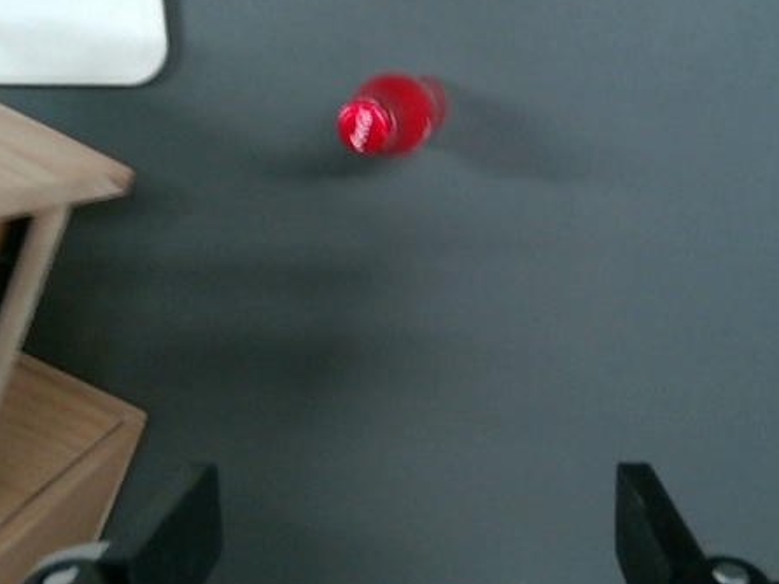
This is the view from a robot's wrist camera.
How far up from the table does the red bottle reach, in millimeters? 150
